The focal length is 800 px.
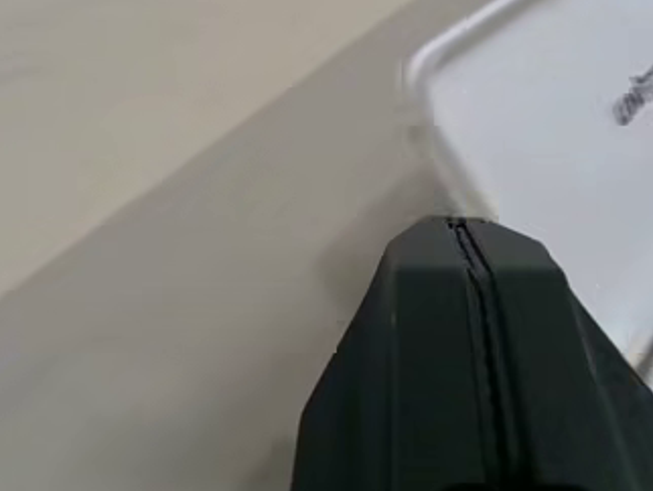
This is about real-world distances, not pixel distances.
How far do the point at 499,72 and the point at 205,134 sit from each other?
0.170 meters

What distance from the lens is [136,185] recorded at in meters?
0.303

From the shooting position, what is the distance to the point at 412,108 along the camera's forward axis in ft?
0.539

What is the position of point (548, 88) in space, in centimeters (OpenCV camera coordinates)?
(5.6, -4.0, 19.5)

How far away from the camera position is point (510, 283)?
0.241 ft

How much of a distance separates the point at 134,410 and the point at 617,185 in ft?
0.447

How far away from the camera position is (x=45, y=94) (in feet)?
1.250

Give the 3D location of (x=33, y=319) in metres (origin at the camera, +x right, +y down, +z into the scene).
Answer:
(-0.085, 0.021, 0.243)

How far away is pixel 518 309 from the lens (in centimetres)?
7.1

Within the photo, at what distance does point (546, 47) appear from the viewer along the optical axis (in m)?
0.200

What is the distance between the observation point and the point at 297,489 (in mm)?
65

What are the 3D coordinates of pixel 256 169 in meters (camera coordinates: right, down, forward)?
(-0.026, -0.029, 0.303)

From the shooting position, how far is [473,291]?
0.074m

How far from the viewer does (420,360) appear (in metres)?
0.067
